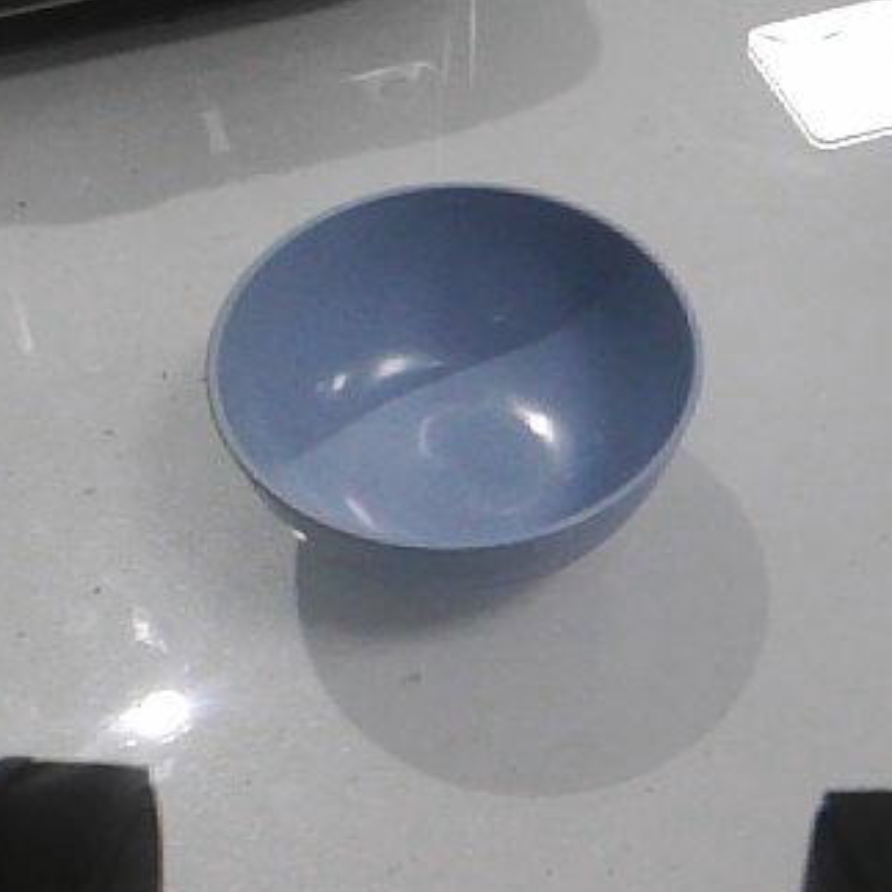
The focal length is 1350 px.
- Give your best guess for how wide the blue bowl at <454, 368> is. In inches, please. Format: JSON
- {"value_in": 5.2}
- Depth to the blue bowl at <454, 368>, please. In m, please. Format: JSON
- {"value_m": 0.431}
